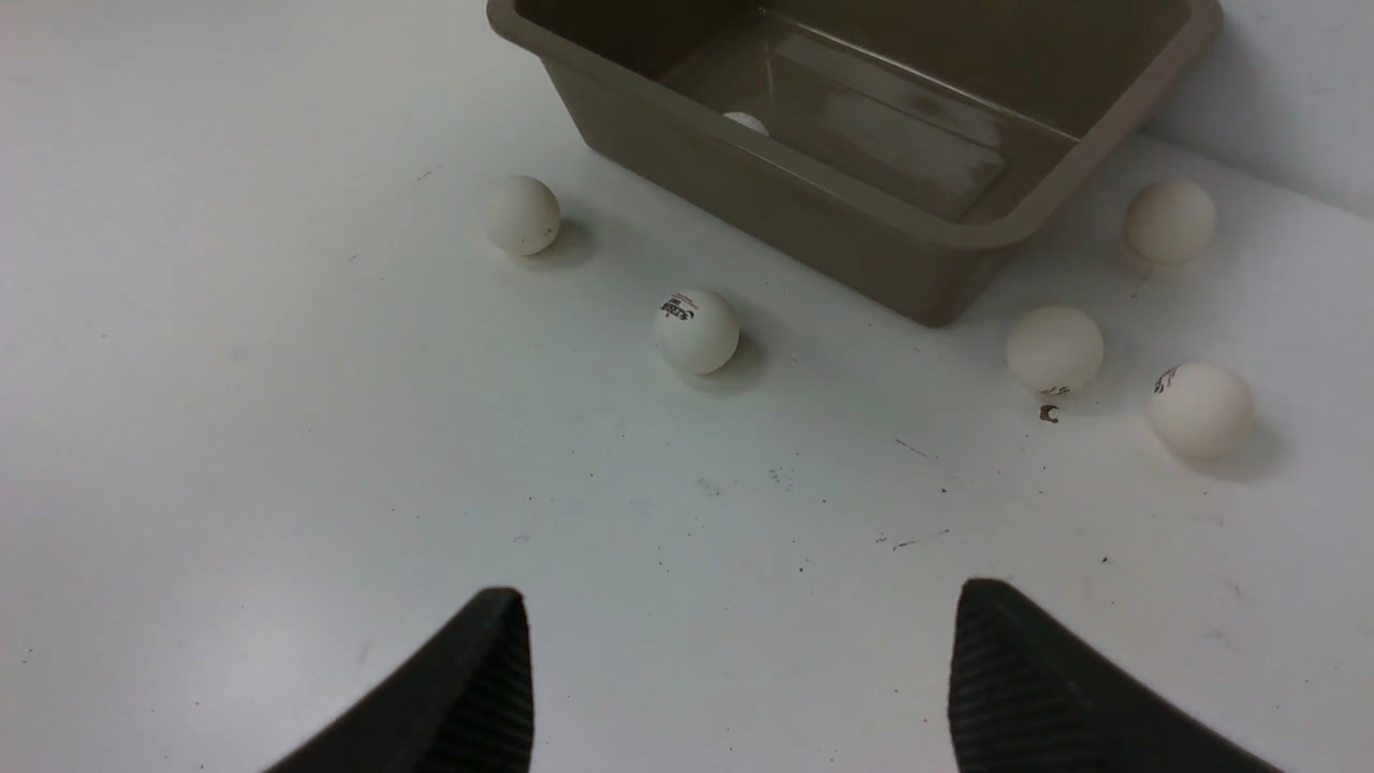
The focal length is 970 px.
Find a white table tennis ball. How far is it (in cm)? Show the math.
Position in the image: (699, 323)
Opposite edges: (666, 300), (727, 361)
Size in the image = √((727 − 666)² + (361 − 300)²) = 86 px
True size ≈ 4.0 cm
Distance = focal length × true size / size in the image = 970 × 4.0 / 86 = 45.1 cm
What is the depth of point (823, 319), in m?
0.478
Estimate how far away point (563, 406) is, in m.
0.454
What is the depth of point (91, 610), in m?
0.405
